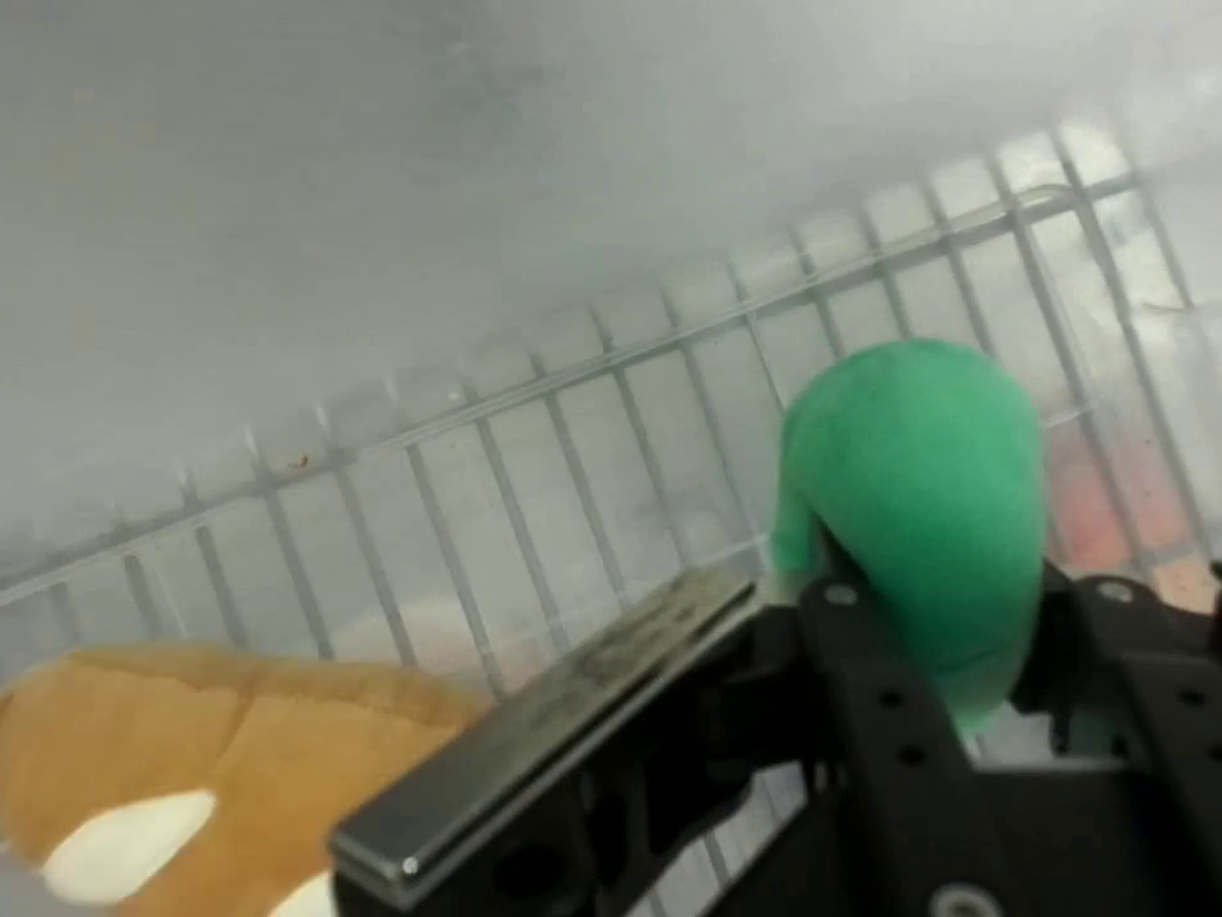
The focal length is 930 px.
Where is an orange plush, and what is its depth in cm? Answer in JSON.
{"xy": [225, 739], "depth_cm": 19.2}
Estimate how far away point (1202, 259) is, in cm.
25.8
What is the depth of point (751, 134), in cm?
24.8
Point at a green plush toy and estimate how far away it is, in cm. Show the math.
Position in the image: (931, 470)
Endpoints: (775, 517), (1045, 543)
Apparent size = √((1045 − 775)² + (543 − 517)²) = 271 px
True size ≈ 4.3 cm
Depth = focal length × true size / apparent size = 930 × 4.3 / 271 = 14.8 cm
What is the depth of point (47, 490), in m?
0.242
